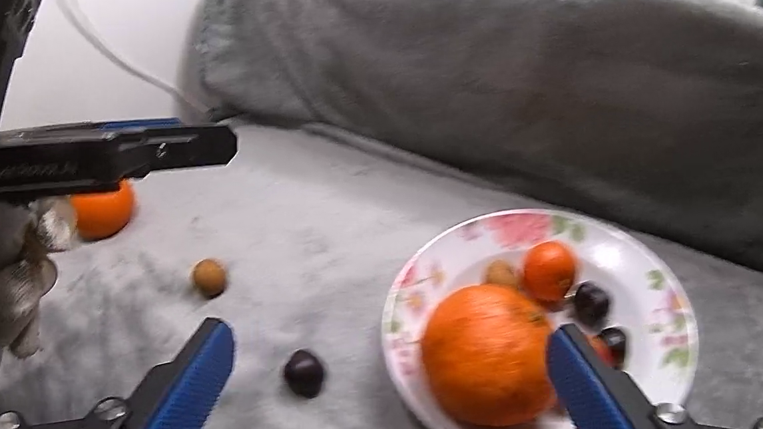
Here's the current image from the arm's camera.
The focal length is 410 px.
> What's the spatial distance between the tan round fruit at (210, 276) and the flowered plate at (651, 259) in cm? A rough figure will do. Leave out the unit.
30
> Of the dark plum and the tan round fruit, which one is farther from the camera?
tan round fruit
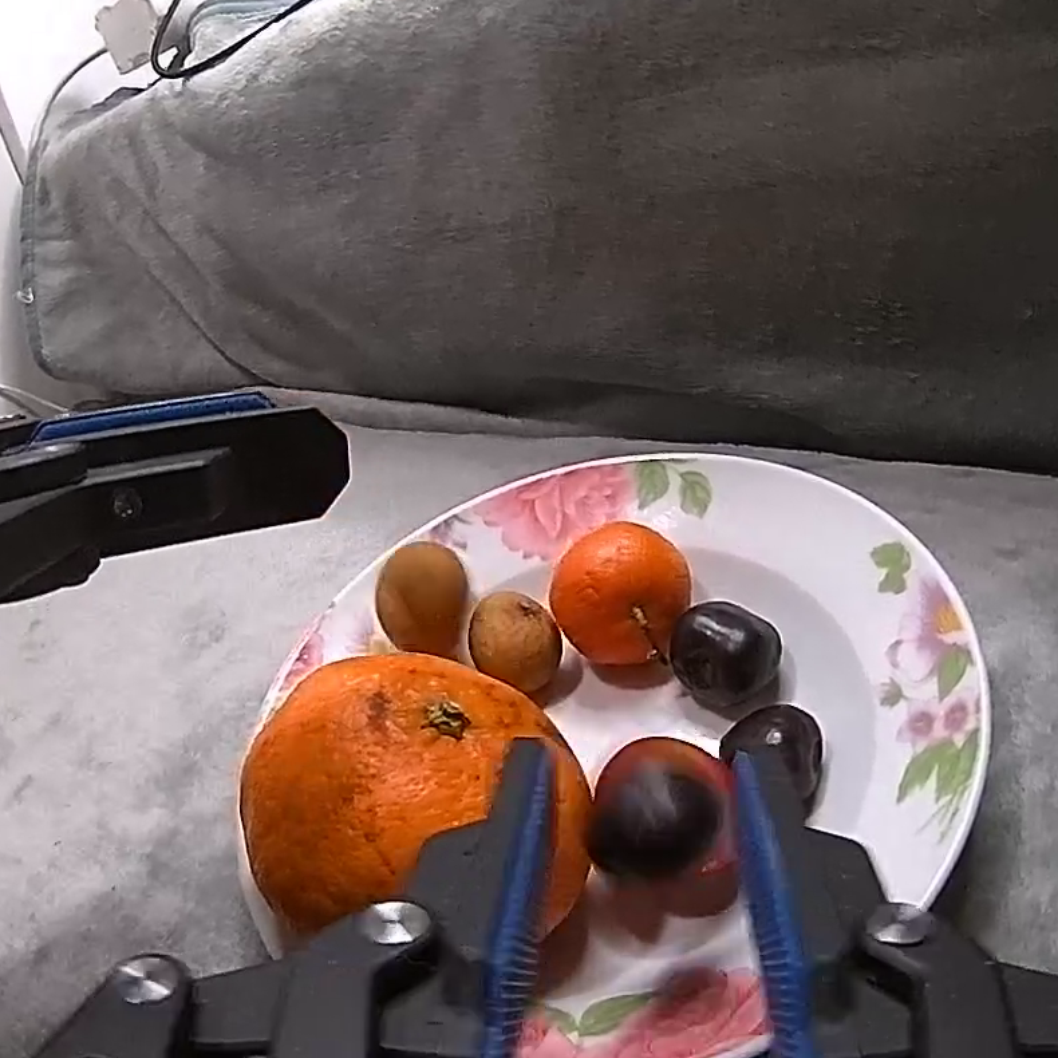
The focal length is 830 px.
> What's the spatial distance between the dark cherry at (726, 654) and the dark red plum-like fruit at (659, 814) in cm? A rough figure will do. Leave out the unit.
6
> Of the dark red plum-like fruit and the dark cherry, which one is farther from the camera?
dark cherry
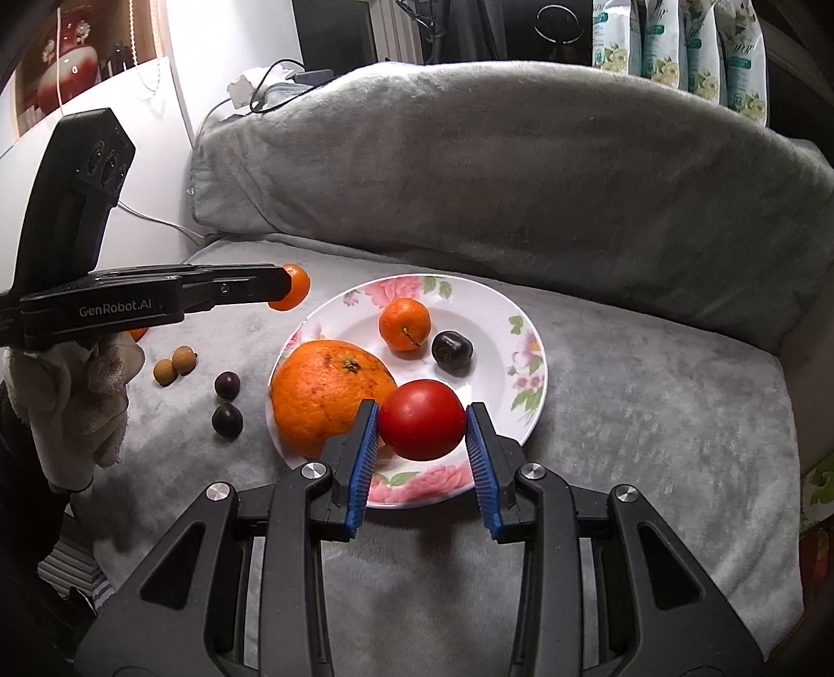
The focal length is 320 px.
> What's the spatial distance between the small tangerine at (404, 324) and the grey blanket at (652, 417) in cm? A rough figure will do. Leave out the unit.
18
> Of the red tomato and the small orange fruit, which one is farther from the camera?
small orange fruit
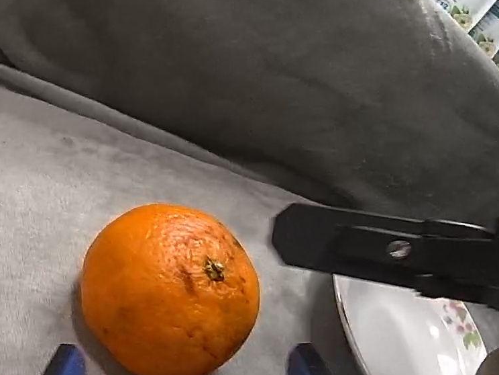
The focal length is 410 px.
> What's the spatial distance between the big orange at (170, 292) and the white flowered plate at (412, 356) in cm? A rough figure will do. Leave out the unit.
21
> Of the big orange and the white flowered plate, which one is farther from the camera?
white flowered plate
